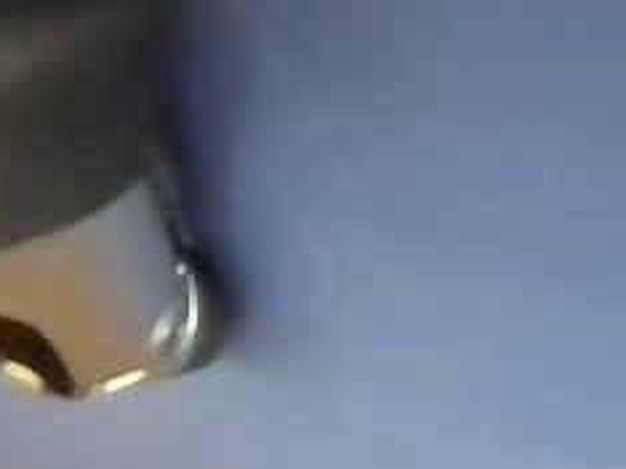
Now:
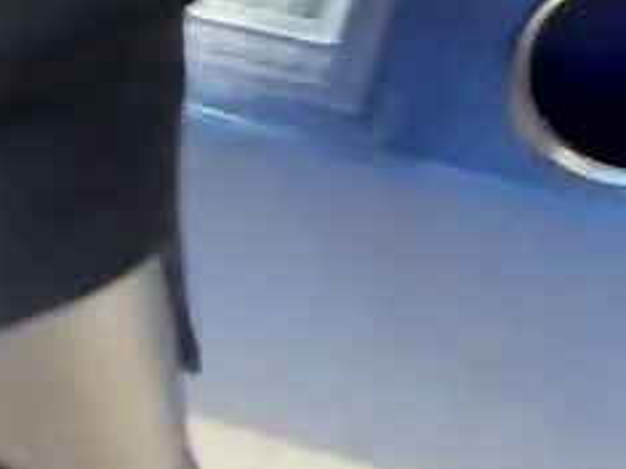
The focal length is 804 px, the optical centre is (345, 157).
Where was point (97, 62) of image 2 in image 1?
on the gripper
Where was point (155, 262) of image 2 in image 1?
on the gripper
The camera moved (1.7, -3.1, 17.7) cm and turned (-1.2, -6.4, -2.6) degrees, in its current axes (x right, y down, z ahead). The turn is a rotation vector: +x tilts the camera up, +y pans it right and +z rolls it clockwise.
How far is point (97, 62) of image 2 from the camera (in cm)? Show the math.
In image 1: it moves with the camera, so can't triangulate
Depth by eye ≈ 5.2 cm
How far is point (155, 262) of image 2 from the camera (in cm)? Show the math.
In image 1: it moves with the camera, so can't triangulate
Depth by eye ≈ 6.4 cm
